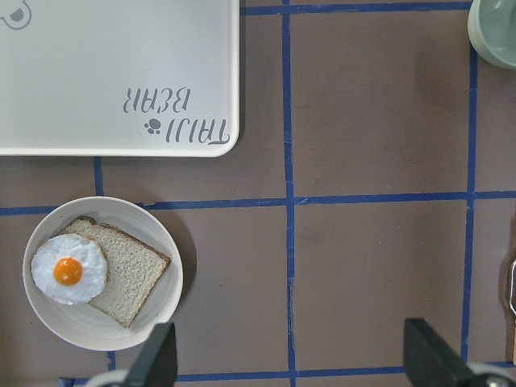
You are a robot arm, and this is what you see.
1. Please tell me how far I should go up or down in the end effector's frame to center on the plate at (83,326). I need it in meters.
0.151 m down
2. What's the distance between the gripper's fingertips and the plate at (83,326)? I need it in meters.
0.423 m
